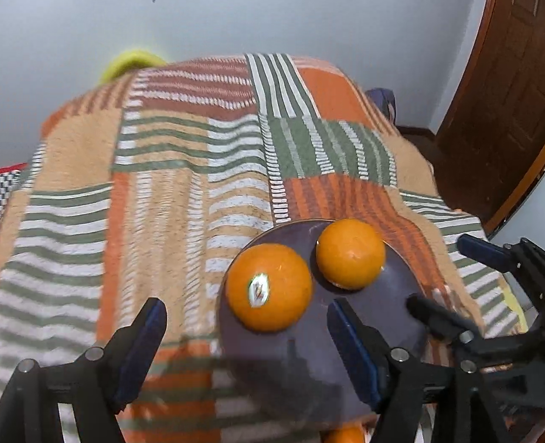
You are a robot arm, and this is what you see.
- does the spot at pixel (391, 99) sit closer to the lens than the woven patchwork blanket at (162, 214) does
(a) No (b) Yes
- (a)
- Can you tell how far the smooth dark purple plate at (396, 299) is from the camera?
(a) 22 centimeters (b) 12 centimeters
- (a)
- Report the point-to-point distance between the woven patchwork blanket at (162, 214) and the smooth dark purple plate at (396, 299).
(a) 3 centimeters (b) 7 centimeters (c) 13 centimeters (d) 25 centimeters
- (d)
- What's the camera depth reading for the spot at pixel (173, 165)?
(a) 54 centimeters (b) 28 centimeters (c) 15 centimeters (d) 8 centimeters
- (b)
- Estimate depth: the spot at pixel (165, 439).
(a) 7 centimeters (b) 13 centimeters
- (b)
